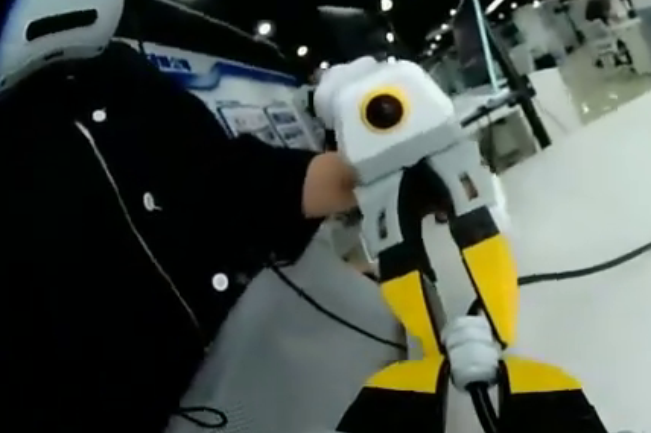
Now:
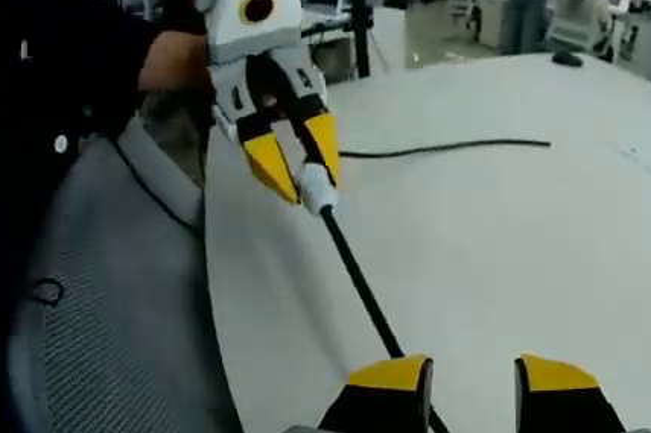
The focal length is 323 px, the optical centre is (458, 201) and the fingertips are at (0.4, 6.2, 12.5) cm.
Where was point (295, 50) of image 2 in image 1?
[456, 150]
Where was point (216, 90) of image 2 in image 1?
[364, 216]
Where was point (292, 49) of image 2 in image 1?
[452, 150]
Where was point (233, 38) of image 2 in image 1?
[371, 153]
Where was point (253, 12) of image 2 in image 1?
[379, 118]
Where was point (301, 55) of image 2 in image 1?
[466, 152]
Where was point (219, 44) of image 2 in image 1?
[357, 162]
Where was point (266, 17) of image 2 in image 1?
[400, 120]
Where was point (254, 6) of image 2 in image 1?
[378, 111]
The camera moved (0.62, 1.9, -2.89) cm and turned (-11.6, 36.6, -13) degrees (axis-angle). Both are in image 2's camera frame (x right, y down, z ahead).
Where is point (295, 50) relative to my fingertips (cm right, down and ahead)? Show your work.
Match in image 1: (456, 150)
Lens distortion: too large to triangulate
Depth ≈ 21.7 cm
Right of the camera ≈ -13.2 cm
Down from the camera ≈ -12.2 cm
Offset = (right, down, depth) − fingertips = (-13.2, -12.2, 21.7) − (0.4, 6.2, 12.5) = (-13.6, -18.4, 9.2) cm
Between the fingers? no
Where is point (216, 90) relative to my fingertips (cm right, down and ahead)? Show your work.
Match in image 1: (364, 216)
Lens distortion: too large to triangulate
Depth ≈ 17.3 cm
Right of the camera ≈ -17.4 cm
Down from the camera ≈ -8.0 cm
Offset = (right, down, depth) − fingertips = (-17.4, -8.0, 17.3) − (0.4, 6.2, 12.5) = (-17.8, -14.2, 4.8) cm
Between the fingers? no
